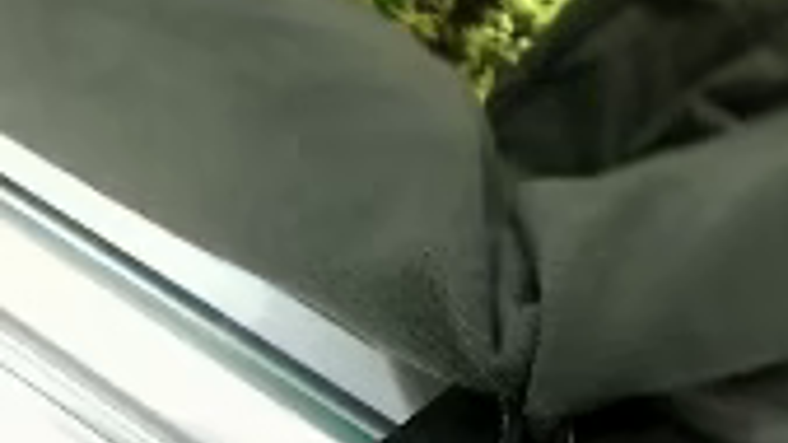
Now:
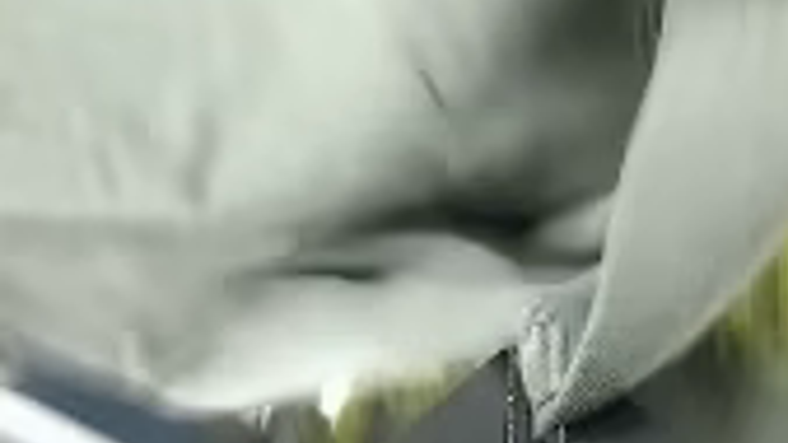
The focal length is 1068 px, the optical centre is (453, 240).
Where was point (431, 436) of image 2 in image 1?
on the gripper
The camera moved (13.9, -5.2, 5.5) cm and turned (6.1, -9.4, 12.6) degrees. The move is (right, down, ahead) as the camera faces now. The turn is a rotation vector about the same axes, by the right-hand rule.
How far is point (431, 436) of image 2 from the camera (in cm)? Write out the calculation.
In image 1: it moves with the camera, so can't triangulate
Depth ≈ 13.6 cm
